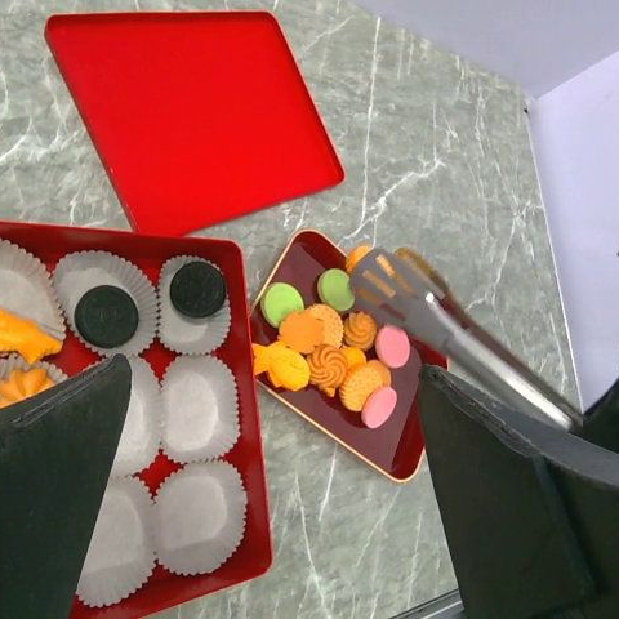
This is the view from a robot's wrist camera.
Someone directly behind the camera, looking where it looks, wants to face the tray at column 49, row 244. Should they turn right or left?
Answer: Left
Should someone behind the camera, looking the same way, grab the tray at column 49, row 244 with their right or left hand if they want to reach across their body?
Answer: Right
